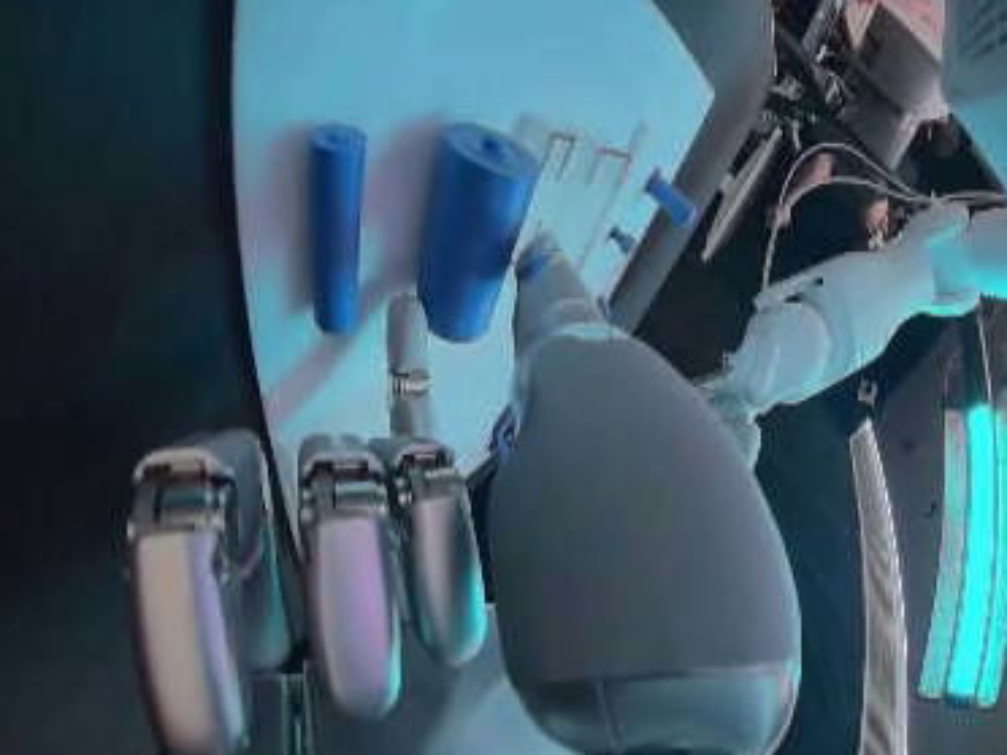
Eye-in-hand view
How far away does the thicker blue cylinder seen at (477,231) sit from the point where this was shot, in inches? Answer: Estimated at 4.3 inches.
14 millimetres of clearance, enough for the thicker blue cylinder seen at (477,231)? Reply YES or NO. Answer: NO.
